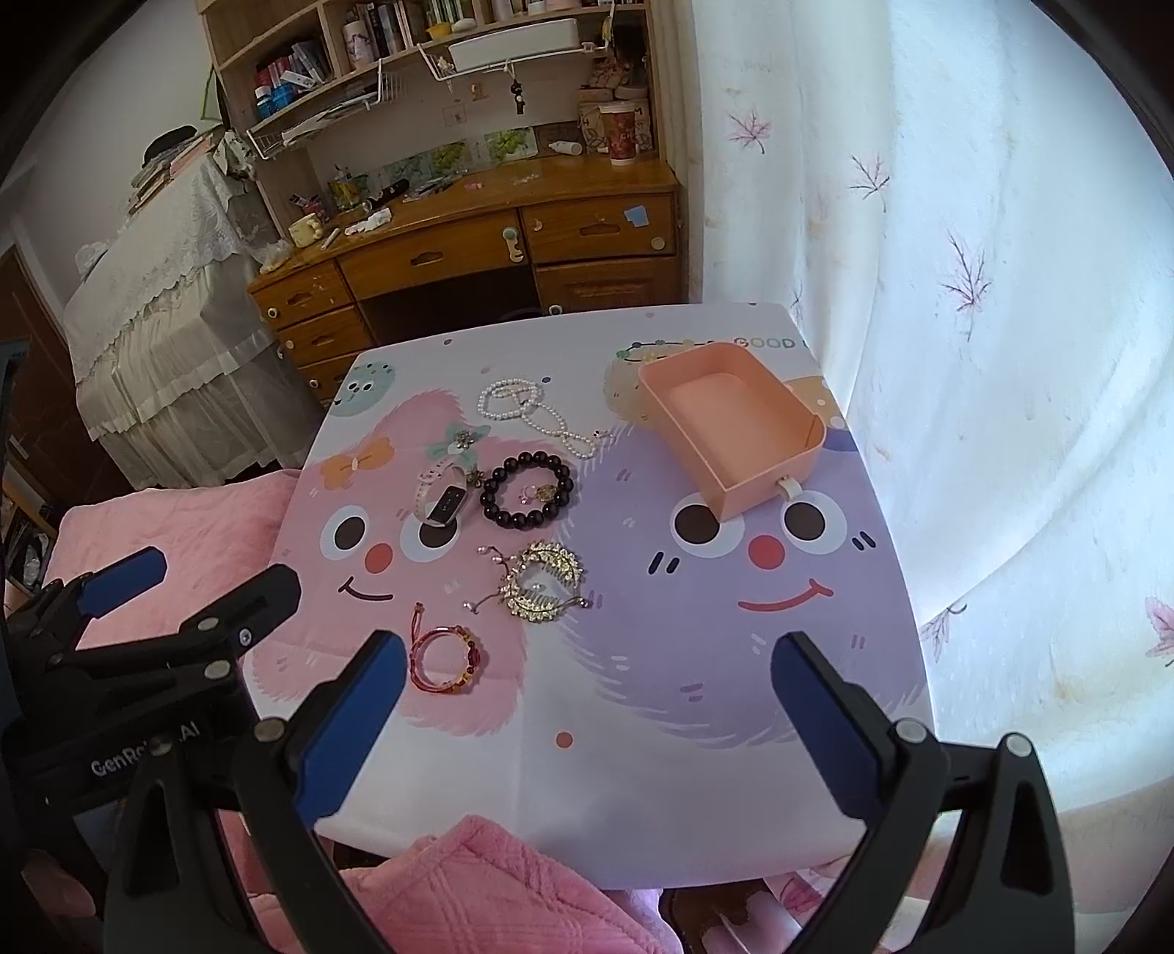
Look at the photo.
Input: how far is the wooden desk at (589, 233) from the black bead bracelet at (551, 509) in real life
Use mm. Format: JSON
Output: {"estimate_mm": 759}
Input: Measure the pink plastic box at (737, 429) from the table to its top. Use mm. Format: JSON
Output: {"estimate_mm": 50}
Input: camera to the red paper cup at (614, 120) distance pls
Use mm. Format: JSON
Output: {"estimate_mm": 768}
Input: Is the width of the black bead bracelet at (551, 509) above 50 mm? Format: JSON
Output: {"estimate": true}
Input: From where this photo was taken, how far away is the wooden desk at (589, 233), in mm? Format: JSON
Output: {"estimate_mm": 865}
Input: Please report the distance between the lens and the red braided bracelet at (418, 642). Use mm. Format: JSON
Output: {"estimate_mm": 360}
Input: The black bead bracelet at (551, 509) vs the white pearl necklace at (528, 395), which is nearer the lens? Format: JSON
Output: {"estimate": "black bead bracelet"}
